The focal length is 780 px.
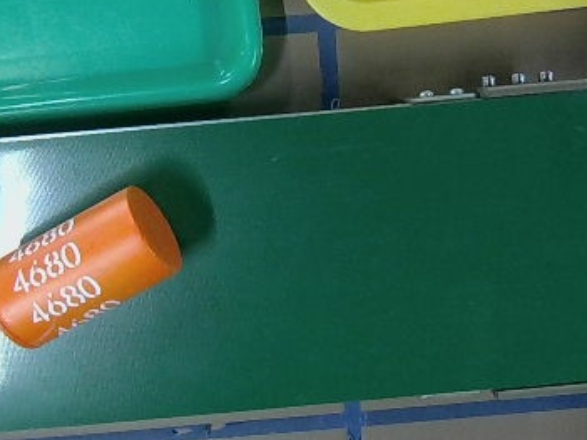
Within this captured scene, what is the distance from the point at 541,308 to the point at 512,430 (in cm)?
12.5

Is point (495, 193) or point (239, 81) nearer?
point (495, 193)

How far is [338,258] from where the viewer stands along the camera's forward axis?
15.19 inches

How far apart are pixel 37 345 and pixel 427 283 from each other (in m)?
0.195

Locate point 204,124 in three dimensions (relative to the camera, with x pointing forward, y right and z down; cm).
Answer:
(37.7, -4.2, -4.6)

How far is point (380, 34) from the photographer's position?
0.433 metres

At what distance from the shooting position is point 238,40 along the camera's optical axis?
416mm

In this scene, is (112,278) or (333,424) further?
(333,424)

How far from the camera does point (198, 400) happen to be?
1.320 ft

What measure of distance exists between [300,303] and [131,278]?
0.275 ft

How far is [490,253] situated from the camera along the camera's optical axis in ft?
1.257

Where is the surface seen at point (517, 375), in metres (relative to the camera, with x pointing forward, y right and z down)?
(0.394, 0.115, 0.080)

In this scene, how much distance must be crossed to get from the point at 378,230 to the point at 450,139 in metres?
0.056

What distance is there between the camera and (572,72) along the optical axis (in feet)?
1.425

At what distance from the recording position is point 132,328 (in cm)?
39.8

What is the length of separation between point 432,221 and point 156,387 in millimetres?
164

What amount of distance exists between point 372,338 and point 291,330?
4.1cm

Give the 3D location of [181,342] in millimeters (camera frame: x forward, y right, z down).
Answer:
(398, -57, 62)

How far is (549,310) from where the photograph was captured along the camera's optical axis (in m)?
0.388

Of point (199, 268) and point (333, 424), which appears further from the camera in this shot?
point (333, 424)

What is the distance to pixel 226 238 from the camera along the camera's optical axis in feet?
1.268

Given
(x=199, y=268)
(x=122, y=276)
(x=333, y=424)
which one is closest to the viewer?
(x=122, y=276)

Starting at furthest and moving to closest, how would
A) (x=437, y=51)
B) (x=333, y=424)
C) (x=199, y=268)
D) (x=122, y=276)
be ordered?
1. (x=333, y=424)
2. (x=437, y=51)
3. (x=199, y=268)
4. (x=122, y=276)
